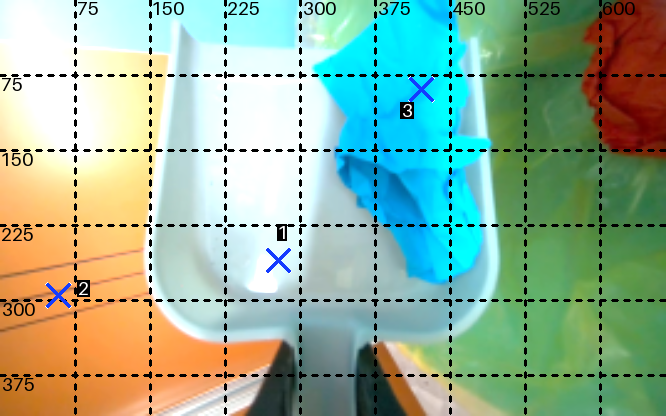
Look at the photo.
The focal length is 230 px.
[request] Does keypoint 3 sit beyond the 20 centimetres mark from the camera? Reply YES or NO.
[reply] NO
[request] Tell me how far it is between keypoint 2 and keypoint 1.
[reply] 42 centimetres
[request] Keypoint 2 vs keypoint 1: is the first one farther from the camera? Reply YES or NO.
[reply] YES
